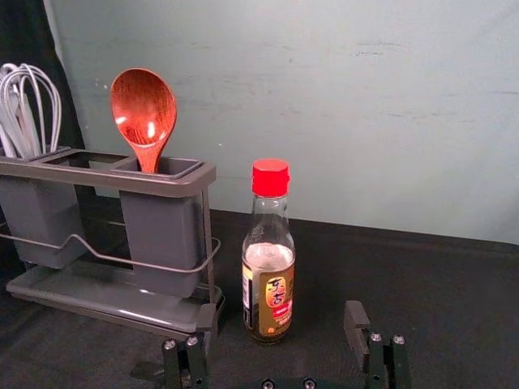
Report the depth value at the red cap at <271, 177>. (in inches) Digits only. Answer: 9.3
Estimate the red cap at <271, 177>'s real width, not how big it looks in the image. (in inches) Digits only. Answer: 1.1
